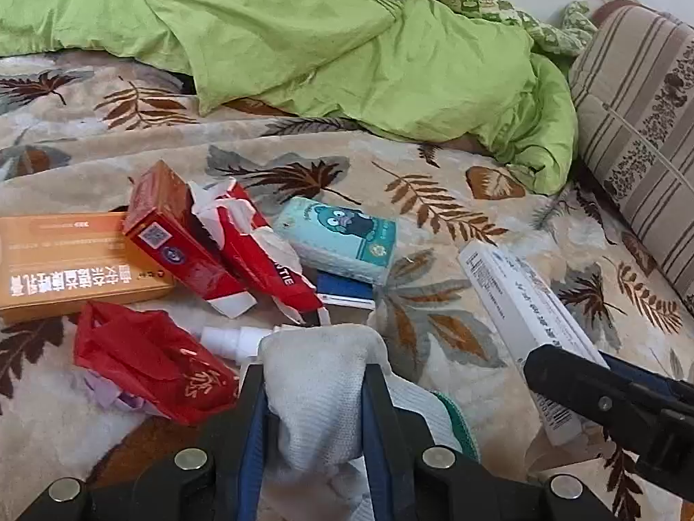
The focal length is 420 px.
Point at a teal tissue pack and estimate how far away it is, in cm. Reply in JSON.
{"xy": [349, 242], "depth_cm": 25.1}
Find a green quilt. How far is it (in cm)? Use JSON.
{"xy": [291, 0], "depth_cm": 47.7}
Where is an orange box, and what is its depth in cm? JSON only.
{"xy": [59, 261], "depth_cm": 18.5}
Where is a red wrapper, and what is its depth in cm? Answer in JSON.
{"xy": [139, 351], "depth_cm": 16.3}
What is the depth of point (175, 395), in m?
0.170
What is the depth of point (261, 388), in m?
0.108
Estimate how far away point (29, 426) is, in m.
0.147
